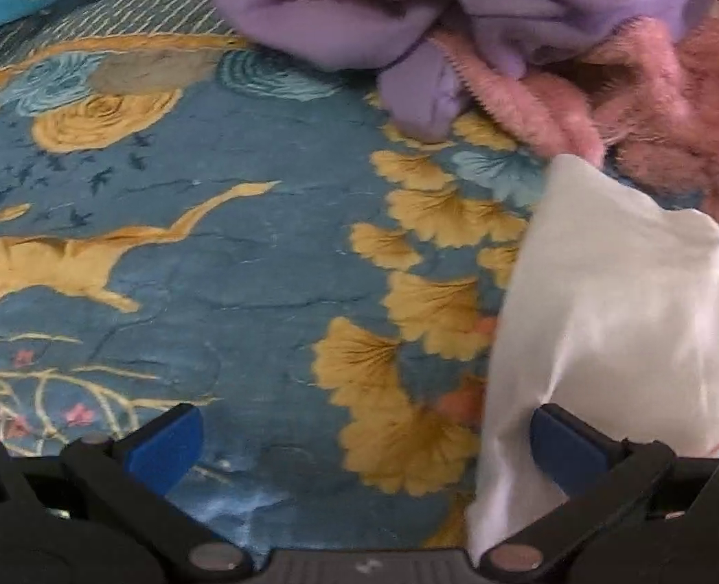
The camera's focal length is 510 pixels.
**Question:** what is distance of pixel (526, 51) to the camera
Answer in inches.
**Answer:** 10.1 inches.

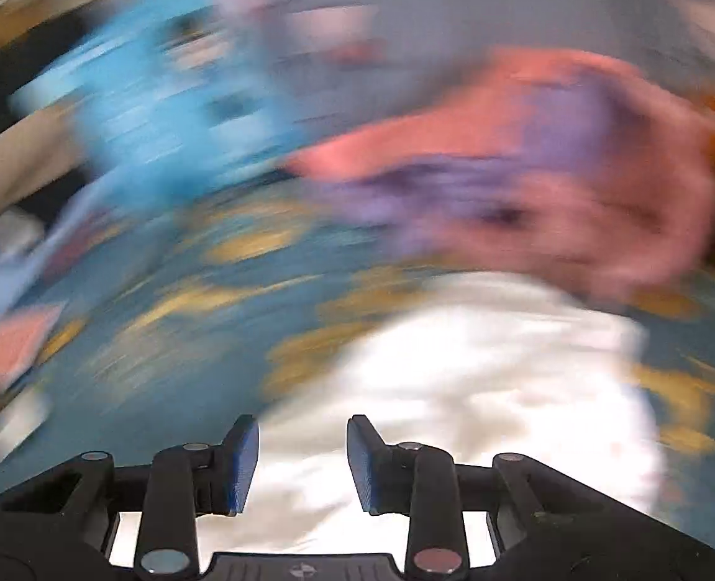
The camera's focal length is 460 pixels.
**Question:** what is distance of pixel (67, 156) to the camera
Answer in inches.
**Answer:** 22.3 inches.

